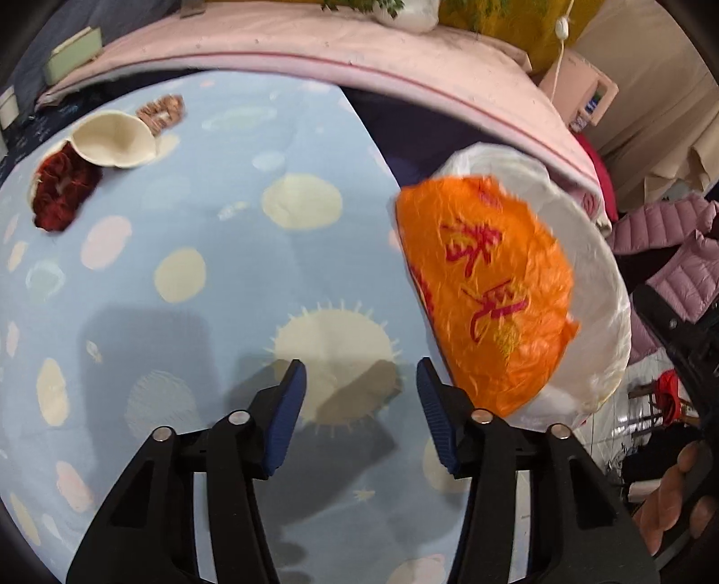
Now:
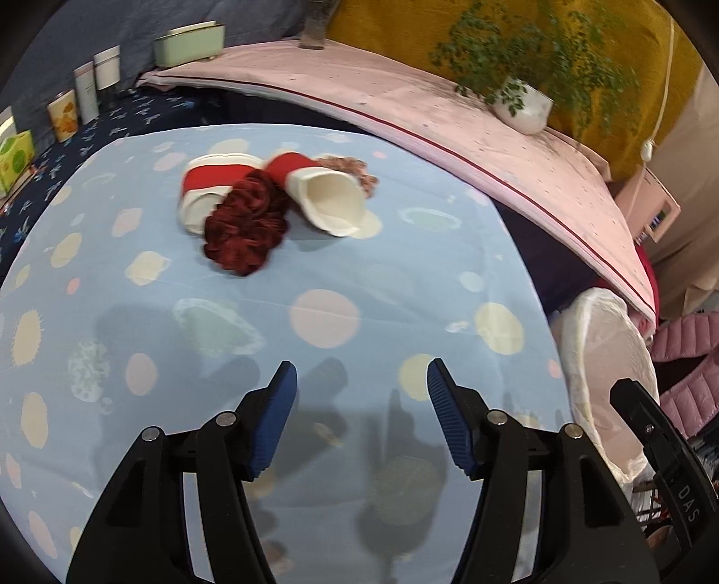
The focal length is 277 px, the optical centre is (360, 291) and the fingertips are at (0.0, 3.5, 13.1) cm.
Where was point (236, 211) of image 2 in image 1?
[46, 182]
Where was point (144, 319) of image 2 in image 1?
[13, 294]
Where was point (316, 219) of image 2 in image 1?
[101, 160]
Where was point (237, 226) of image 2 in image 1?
[49, 193]
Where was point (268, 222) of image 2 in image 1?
[76, 180]
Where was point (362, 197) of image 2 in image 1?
[146, 125]
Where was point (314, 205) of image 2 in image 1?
[94, 150]
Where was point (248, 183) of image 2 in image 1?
[53, 156]
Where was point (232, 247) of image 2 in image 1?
[49, 211]
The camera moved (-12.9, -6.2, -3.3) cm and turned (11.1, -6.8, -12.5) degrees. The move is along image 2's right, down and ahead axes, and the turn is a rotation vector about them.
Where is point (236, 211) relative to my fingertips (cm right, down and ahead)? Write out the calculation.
Same point in image 1: (46, 182)
Lens distortion: too large to triangulate
Depth by eye ≈ 17.2 cm
Right of the camera ≈ -8.6 cm
Down from the camera ≈ -5.5 cm
Offset = (right, down, depth) - fingertips = (-8.6, -5.5, 17.2) - (0.0, 3.5, 13.1) = (-8.6, -9.0, 4.1) cm
Between the fingers? no
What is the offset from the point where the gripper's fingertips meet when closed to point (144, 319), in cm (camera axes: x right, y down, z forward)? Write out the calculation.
Same point in image 1: (13, 294)
Lens distortion: too large to triangulate
Depth by eye ≈ 15.5 cm
Right of the camera ≈ -15.6 cm
Down from the camera ≈ 2.0 cm
Offset = (right, down, depth) - fingertips = (-15.6, 2.0, 15.5) - (0.0, 3.5, 13.1) = (-15.6, -1.5, 2.4) cm
Between the fingers? no
